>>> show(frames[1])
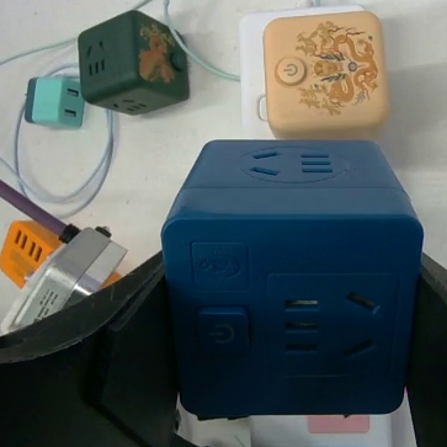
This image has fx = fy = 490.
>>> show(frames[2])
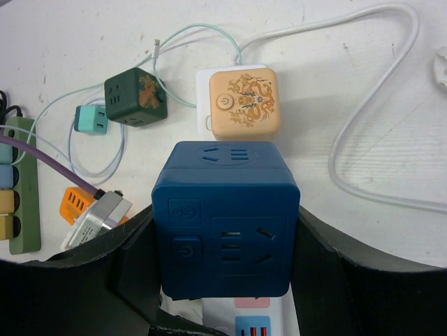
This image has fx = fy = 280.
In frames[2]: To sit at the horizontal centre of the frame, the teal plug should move right.
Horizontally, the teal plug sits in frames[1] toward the left.
